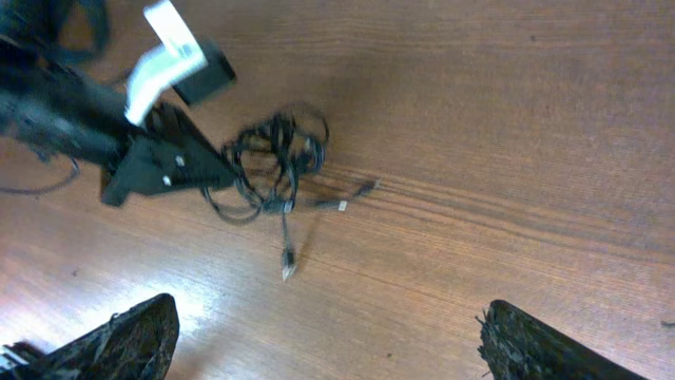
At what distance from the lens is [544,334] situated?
72 mm

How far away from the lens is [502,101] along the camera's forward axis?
323 mm

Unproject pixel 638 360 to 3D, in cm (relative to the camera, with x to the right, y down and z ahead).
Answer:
(22.8, 12.9, 25.5)

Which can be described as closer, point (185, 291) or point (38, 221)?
point (185, 291)

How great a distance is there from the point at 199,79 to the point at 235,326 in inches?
11.09

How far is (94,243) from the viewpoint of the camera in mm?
512

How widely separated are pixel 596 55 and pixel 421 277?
0.252 m

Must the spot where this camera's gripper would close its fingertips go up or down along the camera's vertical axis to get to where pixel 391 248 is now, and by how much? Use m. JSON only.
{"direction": "down", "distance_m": 0.024}

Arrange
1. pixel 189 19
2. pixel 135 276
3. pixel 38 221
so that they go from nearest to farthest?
1. pixel 135 276
2. pixel 189 19
3. pixel 38 221

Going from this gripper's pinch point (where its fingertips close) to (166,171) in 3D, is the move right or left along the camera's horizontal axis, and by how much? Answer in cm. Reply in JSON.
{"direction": "left", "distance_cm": 13.3}

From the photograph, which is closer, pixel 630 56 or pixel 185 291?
pixel 630 56

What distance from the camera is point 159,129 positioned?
25.7cm

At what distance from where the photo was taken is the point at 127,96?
0.257 metres

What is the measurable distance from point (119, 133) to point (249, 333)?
255 millimetres

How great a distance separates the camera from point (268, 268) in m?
0.390

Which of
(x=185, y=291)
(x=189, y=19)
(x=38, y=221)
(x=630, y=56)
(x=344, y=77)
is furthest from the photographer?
(x=38, y=221)

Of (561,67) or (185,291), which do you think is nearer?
(561,67)

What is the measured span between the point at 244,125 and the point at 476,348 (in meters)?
0.355

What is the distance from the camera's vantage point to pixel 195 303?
1.383 ft

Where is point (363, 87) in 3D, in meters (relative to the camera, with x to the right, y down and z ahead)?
(0.032, -0.114, 0.382)

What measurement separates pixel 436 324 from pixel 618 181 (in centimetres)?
19.5

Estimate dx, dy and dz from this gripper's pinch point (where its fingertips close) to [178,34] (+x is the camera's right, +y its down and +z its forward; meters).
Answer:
(-0.104, -0.138, 0.132)

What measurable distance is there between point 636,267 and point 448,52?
0.819 ft

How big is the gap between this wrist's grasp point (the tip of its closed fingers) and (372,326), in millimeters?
263

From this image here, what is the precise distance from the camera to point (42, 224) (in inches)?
22.41

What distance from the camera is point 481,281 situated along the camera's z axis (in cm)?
30.5

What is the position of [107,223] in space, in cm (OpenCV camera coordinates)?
(-34.1, 5.1, 50.9)
